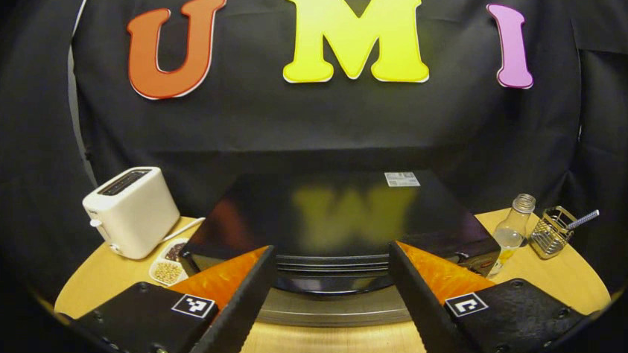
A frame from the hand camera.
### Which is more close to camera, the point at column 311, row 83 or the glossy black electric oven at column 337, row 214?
the glossy black electric oven at column 337, row 214

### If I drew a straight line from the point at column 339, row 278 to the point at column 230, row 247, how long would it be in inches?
about 4.0 in

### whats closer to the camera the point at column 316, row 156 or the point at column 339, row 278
the point at column 339, row 278

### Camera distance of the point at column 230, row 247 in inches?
about 8.1 in

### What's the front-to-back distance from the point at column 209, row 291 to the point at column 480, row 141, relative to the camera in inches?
about 15.9 in

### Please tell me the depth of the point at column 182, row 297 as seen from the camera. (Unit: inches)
about 2.9 in

